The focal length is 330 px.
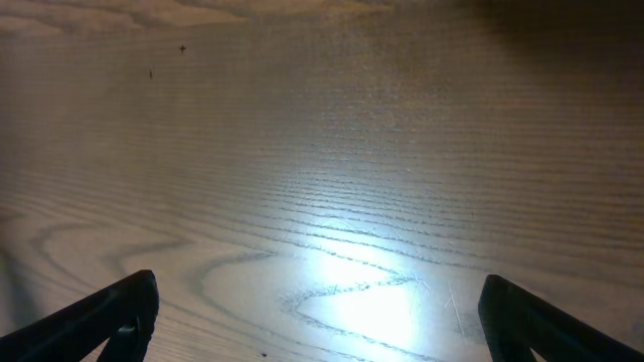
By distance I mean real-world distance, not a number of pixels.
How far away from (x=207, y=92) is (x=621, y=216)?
28.7 cm

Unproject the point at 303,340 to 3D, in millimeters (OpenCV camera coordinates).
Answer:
(-13, 137, 276)

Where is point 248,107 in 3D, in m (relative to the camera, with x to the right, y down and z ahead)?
(-0.054, -0.055, 0.247)

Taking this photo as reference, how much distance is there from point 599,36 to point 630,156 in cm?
6.9

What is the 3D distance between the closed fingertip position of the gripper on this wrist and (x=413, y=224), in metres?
0.15

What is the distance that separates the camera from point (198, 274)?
29.7 cm

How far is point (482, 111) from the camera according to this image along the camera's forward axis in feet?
0.66

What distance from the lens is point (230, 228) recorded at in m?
0.28

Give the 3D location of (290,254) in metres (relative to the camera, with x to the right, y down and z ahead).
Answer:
(-0.023, 0.061, 0.263)

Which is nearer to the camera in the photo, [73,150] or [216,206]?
[216,206]

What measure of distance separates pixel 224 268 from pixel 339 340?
4.50 inches

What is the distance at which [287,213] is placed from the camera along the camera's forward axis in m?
0.26

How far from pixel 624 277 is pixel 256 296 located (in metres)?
0.26

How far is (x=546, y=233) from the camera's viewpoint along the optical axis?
20.3 cm

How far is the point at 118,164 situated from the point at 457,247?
29.7 centimetres

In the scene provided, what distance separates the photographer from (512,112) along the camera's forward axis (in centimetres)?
19.5

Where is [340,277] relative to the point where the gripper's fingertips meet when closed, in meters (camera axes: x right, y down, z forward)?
(0.017, 0.041, 0.158)

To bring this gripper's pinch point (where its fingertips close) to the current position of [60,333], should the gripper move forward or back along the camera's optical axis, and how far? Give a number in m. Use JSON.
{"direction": "back", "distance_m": 0.032}

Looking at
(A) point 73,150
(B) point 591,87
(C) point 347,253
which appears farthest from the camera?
(A) point 73,150

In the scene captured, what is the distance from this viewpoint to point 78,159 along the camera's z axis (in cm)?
31.4

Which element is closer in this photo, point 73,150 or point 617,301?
point 617,301

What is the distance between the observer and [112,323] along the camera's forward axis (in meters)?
0.07

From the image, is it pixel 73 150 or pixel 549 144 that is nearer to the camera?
pixel 549 144

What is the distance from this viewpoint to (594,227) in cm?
19.5

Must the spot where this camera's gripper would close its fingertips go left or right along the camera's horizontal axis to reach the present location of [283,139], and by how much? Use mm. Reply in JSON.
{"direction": "left", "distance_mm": 26}

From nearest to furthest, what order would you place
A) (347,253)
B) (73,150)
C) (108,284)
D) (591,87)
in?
(591,87), (347,253), (73,150), (108,284)

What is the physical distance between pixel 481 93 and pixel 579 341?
168mm
